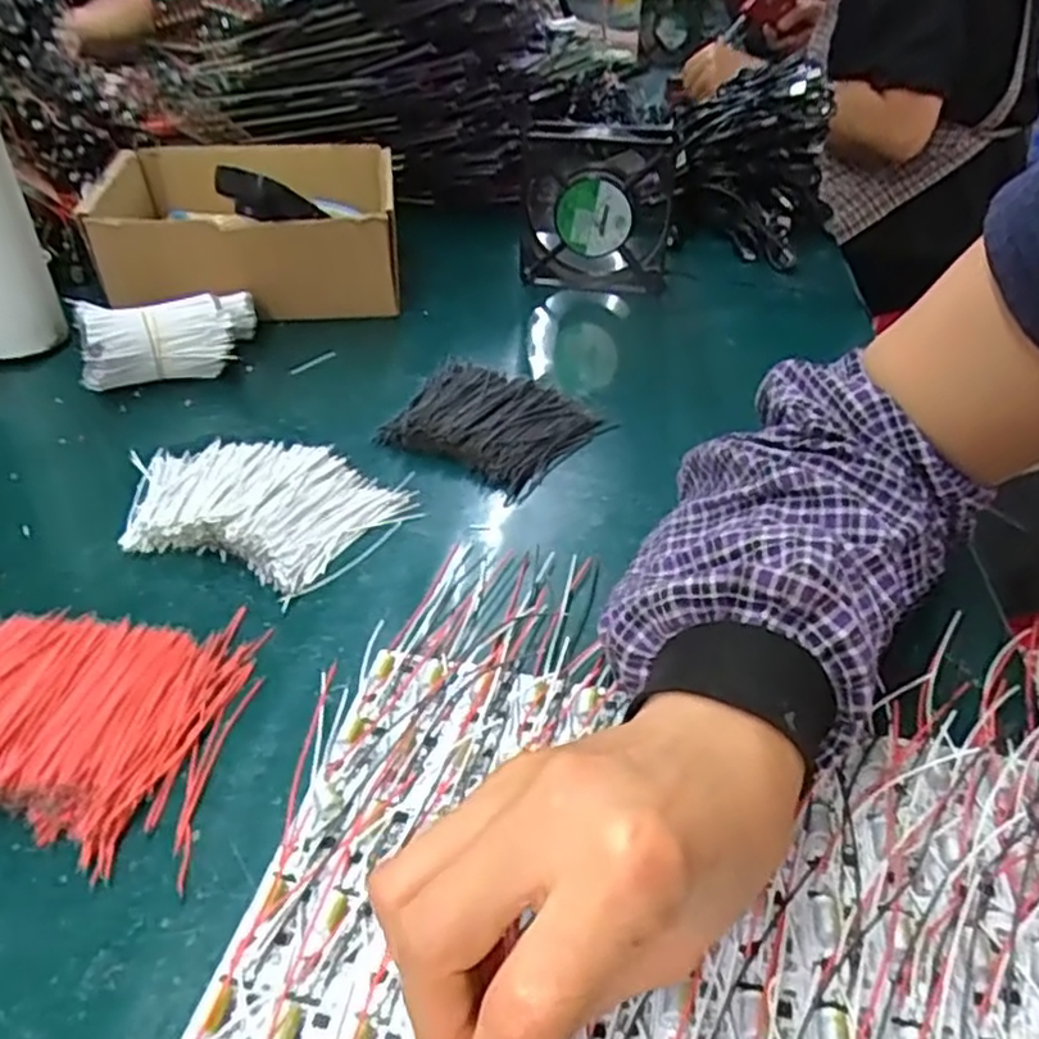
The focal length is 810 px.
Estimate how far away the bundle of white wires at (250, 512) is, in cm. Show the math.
Edge pixels: (131, 453), (369, 532)
Actual size ~ 13.6 cm
Size in the image = sqrt((369 - 131)**2 + (532 - 453)**2) = 251 px
Depth = focal length * actual size / size in the image = 810 * 13.6 / 251 = 43.9 cm
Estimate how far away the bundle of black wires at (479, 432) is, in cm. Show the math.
Edge pixels: (377, 440), (611, 428)
Actual size ~ 14.6 cm
Size in the image = sqrt((611 - 377)**2 + (440 - 428)**2) = 234 px
Depth = focal length * actual size / size in the image = 810 * 14.6 / 234 = 50.5 cm
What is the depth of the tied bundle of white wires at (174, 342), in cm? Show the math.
Edge pixels: (80, 343), (255, 334)
Actual size ~ 12.0 cm
Size in the image = sqrt((255 - 80)**2 + (343 - 334)**2) = 175 px
Depth = focal length * actual size / size in the image = 810 * 12.0 / 175 = 55.5 cm
